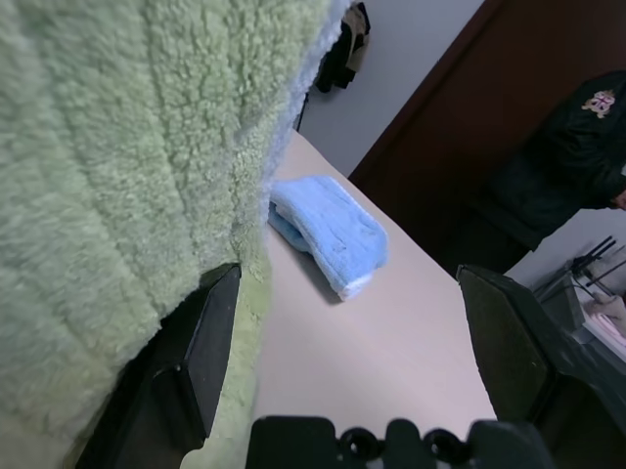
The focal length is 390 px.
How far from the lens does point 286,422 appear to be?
64 millimetres

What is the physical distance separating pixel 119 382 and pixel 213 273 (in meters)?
0.042

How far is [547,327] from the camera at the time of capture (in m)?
0.085

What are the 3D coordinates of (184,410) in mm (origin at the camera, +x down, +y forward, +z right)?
(35, 77, -26)

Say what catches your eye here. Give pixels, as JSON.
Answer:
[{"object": "small folded light blue cloth", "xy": [333, 234]}, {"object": "towel", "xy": [116, 196]}]

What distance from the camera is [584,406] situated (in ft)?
0.233

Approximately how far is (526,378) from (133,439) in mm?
78

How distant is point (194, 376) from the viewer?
7.5 cm

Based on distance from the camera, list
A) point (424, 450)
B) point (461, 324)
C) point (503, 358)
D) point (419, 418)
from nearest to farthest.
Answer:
point (424, 450)
point (503, 358)
point (419, 418)
point (461, 324)

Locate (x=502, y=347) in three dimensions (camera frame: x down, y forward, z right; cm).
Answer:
(2.7, 9.3, 4.6)

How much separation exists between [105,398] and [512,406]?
8.7 centimetres

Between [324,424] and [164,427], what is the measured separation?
0.032m

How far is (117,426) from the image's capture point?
2.40 inches

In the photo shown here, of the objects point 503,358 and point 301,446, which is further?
point 503,358

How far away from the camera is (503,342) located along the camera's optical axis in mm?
93

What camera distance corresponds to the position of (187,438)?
0.081 meters

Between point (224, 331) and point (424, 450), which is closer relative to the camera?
point (424, 450)

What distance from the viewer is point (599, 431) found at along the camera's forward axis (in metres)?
0.068
